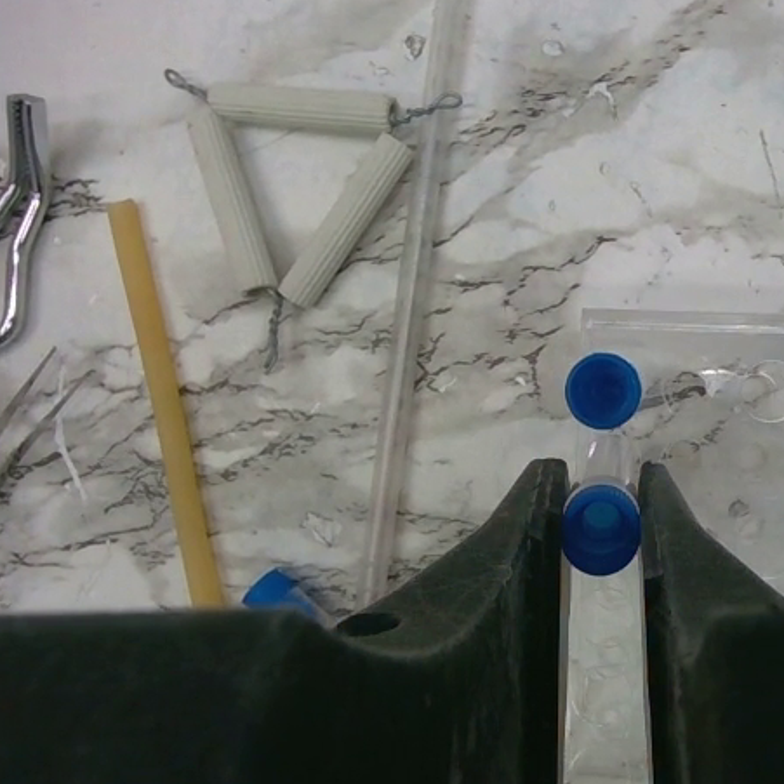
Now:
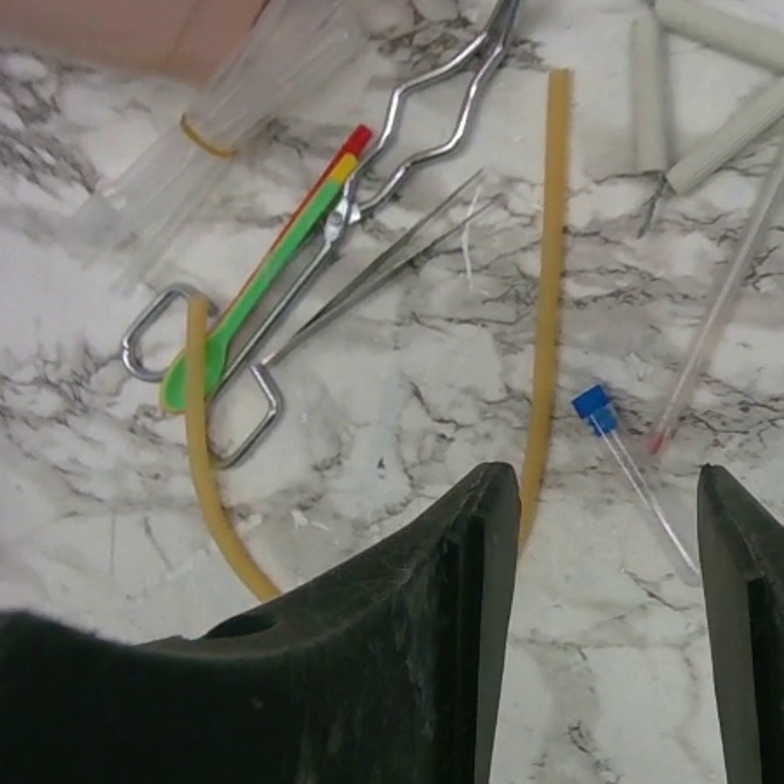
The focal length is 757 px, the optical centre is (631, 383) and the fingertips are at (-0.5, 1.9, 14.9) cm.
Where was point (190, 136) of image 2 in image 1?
out of view
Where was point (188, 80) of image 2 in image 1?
out of view
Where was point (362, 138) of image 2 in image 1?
out of view
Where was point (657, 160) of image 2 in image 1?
[258, 275]
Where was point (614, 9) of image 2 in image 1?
[172, 118]
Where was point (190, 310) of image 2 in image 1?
out of view
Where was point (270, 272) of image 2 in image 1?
out of view
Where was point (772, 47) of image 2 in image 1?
[356, 110]
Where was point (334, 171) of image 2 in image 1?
out of view
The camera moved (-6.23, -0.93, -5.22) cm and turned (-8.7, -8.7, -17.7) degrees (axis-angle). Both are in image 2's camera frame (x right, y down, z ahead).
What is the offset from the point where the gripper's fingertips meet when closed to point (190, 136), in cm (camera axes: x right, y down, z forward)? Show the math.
Match in image 1: out of view, so can't triangulate
Estimated depth ≈ 28.4 cm
Right of the camera ≈ -16.8 cm
Down from the camera ≈ -9.4 cm
Offset = (right, down, depth) - fingertips = (-16.8, -9.4, 28.4) - (-0.5, 1.9, 14.9) = (-16.3, -11.3, 13.5) cm
Would the fingertips close on that exact spot? no
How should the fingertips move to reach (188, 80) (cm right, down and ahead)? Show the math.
Match in image 1: out of view, so can't triangulate
Estimated depth ≈ 28.6 cm
Right of the camera ≈ -17.0 cm
Down from the camera ≈ -11.6 cm
Offset = (right, down, depth) - fingertips = (-17.0, -11.6, 28.6) - (-0.5, 1.9, 14.9) = (-16.5, -13.5, 13.7) cm
Would the fingertips close on that exact spot? no
